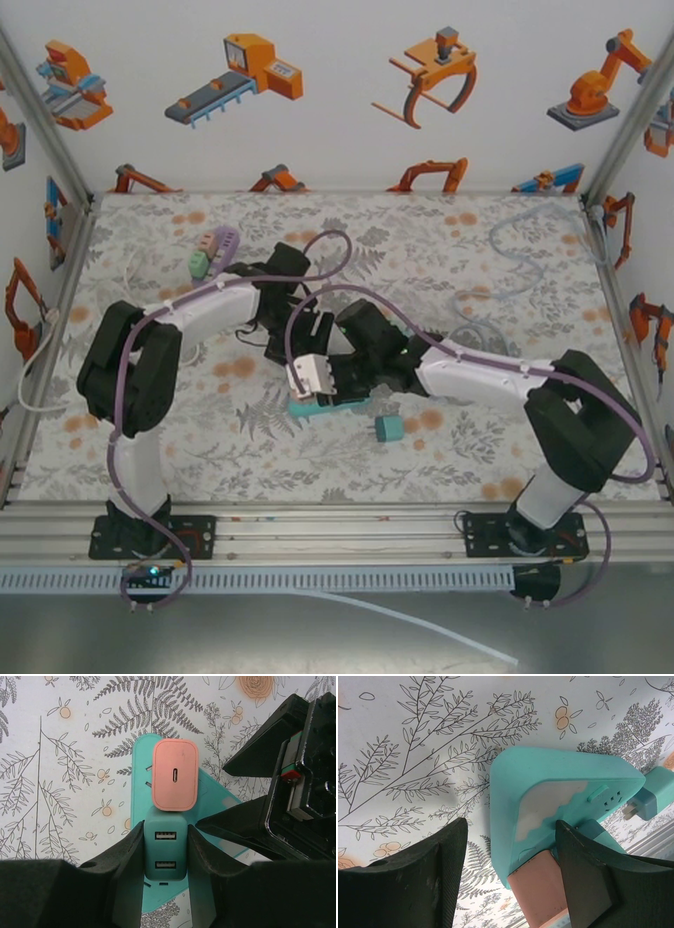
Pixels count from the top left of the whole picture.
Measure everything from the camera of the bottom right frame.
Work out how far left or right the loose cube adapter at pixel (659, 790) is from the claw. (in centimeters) 14.7 cm to the right
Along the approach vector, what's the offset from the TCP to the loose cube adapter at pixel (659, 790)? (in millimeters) Approximately 60 mm
